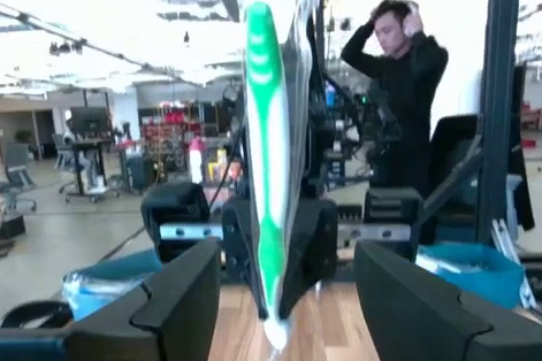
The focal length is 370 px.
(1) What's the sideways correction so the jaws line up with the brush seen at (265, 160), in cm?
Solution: 0.7 cm to the left
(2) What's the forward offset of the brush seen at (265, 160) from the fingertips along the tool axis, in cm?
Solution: 3.0 cm
